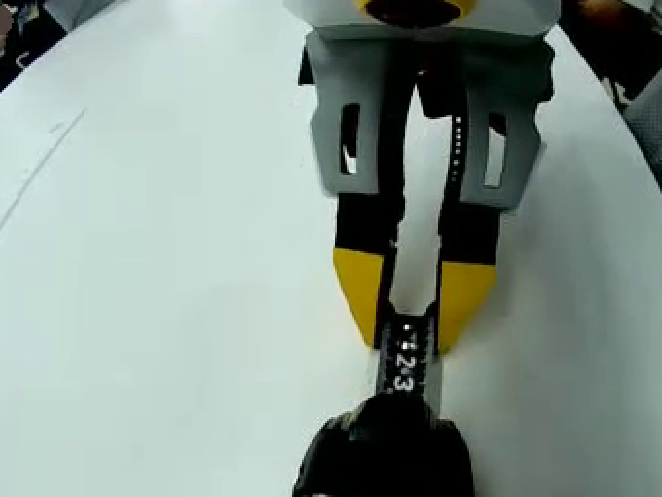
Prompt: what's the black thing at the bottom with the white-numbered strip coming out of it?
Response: A tape measure

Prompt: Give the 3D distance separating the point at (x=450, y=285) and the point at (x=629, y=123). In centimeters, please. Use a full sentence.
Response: The distance separating the point at (x=450, y=285) and the point at (x=629, y=123) is roughly 28.1 cm.

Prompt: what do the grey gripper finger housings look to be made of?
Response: Plastic

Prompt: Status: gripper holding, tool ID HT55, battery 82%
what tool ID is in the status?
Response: HT55

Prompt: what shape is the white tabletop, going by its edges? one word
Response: Round

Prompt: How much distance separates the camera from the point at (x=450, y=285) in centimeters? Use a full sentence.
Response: The picture puts the point at (x=450, y=285) at a depth of 15.7 cm.

